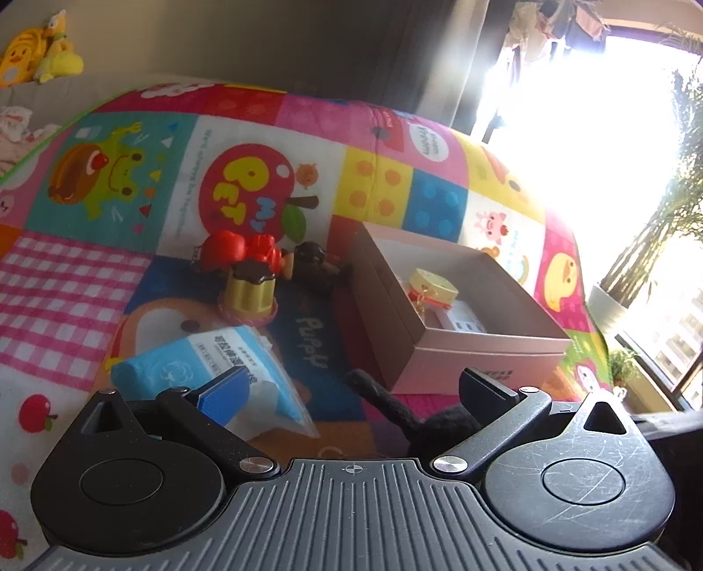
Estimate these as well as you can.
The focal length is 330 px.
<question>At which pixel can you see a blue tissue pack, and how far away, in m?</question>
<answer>(207, 369), 0.164 metres</answer>
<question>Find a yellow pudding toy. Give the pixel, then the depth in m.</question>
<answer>(248, 292), 0.262 metres</answer>
